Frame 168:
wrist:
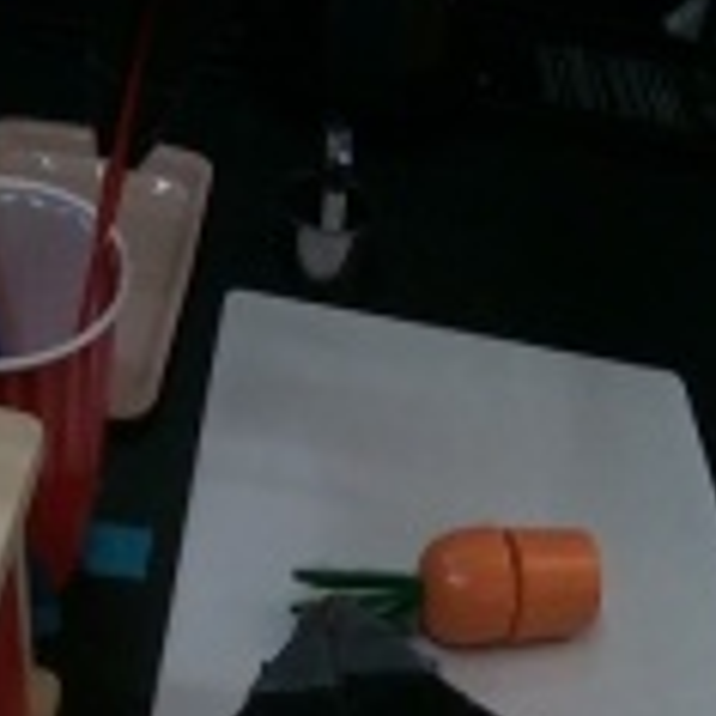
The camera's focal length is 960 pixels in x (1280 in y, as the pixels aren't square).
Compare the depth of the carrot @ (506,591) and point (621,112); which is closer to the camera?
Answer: the carrot @ (506,591)
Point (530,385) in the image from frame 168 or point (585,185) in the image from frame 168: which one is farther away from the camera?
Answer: point (585,185) in the image from frame 168
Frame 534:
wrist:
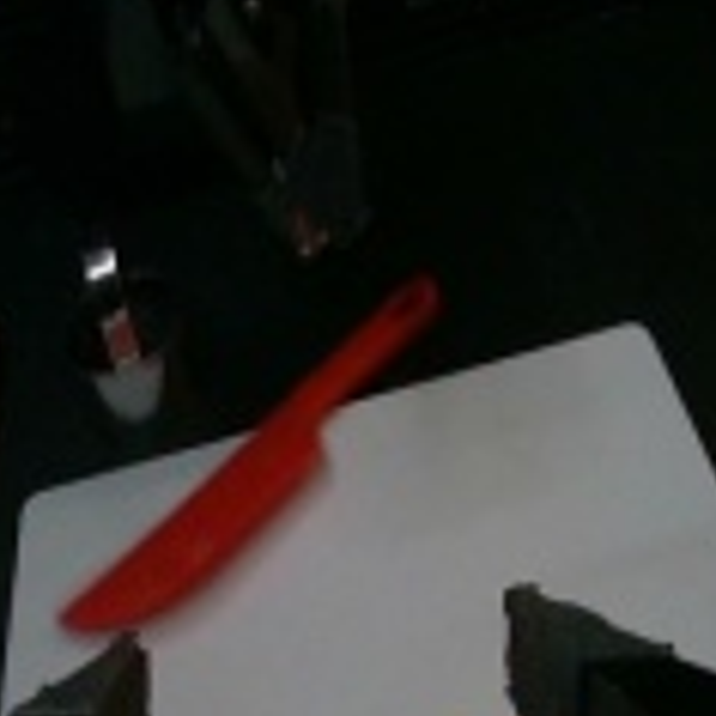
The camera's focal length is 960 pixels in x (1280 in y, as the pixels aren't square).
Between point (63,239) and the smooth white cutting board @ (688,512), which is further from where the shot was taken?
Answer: point (63,239)
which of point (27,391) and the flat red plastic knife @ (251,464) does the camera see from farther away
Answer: point (27,391)
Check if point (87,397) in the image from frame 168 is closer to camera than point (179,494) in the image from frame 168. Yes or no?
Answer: yes
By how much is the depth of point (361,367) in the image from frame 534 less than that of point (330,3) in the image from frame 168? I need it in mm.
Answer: 275 mm
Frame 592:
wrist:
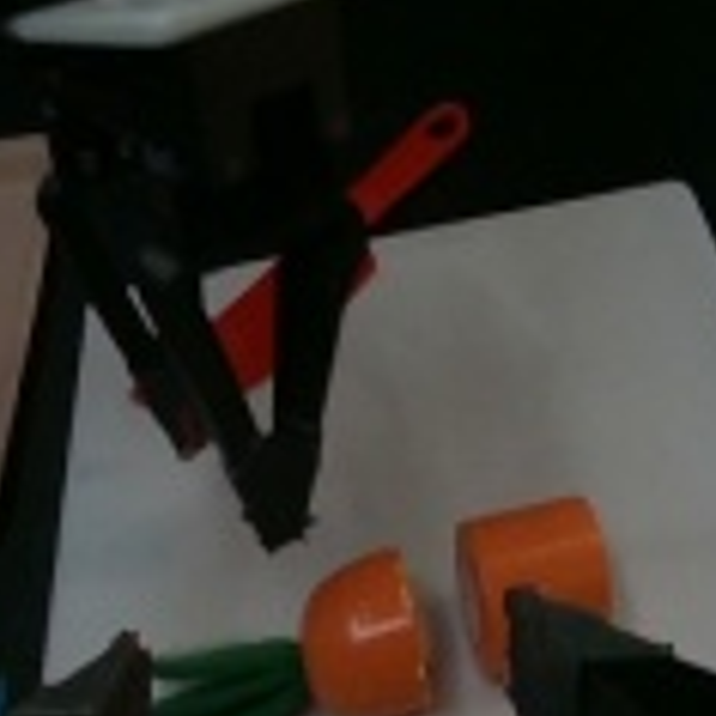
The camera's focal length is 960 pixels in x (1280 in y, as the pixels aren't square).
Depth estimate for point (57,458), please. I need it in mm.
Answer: approximately 378 mm
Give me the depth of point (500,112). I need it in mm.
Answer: approximately 487 mm
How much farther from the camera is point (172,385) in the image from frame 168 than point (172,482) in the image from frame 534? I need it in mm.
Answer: 95 mm
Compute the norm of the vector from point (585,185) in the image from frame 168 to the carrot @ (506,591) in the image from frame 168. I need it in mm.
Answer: approximately 366 mm
